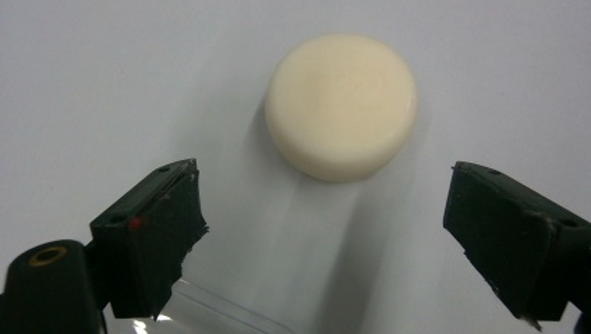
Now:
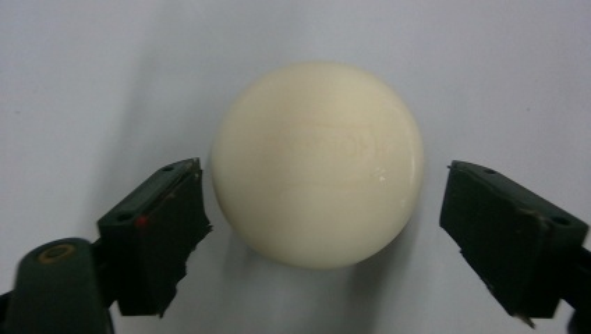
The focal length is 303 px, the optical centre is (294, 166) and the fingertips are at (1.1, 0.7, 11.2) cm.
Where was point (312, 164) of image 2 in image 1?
[338, 92]
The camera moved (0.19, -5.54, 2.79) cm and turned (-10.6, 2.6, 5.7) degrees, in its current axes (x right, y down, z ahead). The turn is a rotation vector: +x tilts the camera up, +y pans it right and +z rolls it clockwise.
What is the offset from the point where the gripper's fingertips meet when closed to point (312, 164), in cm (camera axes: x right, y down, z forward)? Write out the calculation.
In image 1: (338, 92)
Lens distortion: small
With the camera's turn undone = (338, 92) rotated by (10.6, -2.6, -5.7) degrees = (316, 26)
Parallax in y = 26 - 164 = -138 px
Pixels from centre = 26 - 166 = -140 px
Depth = (focal length * move down - pixels from centre * move ahead) / parallax = (303 * (-5.54) - (-140) * 2.79) / (-138) = (-1678.62 - (-390.6)) / (-138) = -1288.02 / (-138) = 9.3 cm
Right of the camera = (x - centre x) * depth / focal length = (312 - 294) * 9.3 / 303 = 0.6 cm
Down from the camera = (y - centre y) * depth / focal length = (164 - 166) * 9.3 / 303 = -0.1 cm
Offset = (right, down, depth) - fingertips = (0.6, -0.1, 9.3) - (1.1, 0.7, 11.2) = (-0.5, -0.8, -1.9) cm
Would the fingertips close on that exact spot? maybe
